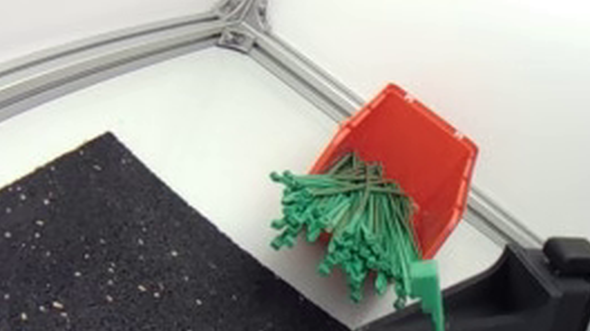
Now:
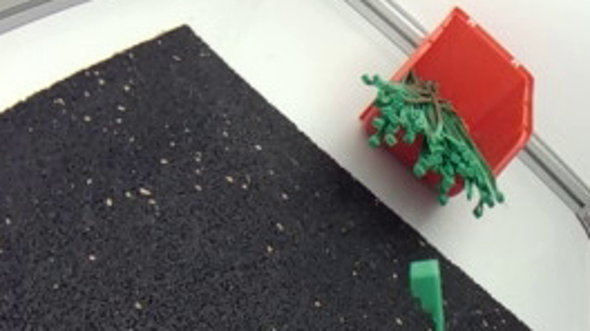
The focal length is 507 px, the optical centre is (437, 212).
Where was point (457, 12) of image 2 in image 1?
[391, 89]
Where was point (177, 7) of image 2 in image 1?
[106, 113]
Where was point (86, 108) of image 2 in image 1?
[7, 224]
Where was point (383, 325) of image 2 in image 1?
out of view
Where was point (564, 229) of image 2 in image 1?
hidden
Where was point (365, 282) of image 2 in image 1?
out of view
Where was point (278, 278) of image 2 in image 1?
out of view
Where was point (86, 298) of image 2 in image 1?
out of view
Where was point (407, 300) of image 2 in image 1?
out of view
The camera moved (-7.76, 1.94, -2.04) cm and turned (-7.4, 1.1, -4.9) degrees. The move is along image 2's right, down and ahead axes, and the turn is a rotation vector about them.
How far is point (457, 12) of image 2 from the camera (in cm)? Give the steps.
Match in image 1: (391, 89)
Lens distortion: too large to triangulate
Depth ≈ 61.7 cm
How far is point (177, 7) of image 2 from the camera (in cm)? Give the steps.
Match in image 1: (106, 113)
Lens distortion: too large to triangulate
Depth ≈ 43.7 cm
